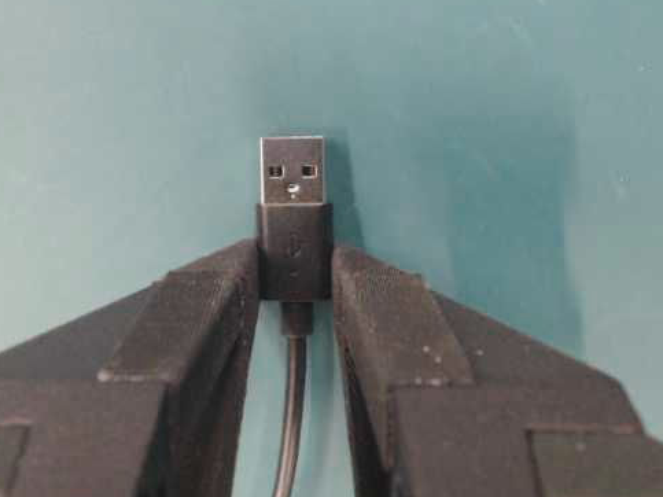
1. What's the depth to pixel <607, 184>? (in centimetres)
14.9
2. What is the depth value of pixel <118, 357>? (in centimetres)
8.6
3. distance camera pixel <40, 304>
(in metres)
0.158
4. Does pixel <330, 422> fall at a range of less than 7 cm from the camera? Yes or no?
no
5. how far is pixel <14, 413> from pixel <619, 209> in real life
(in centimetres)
10.9
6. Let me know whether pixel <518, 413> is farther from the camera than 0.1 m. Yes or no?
no
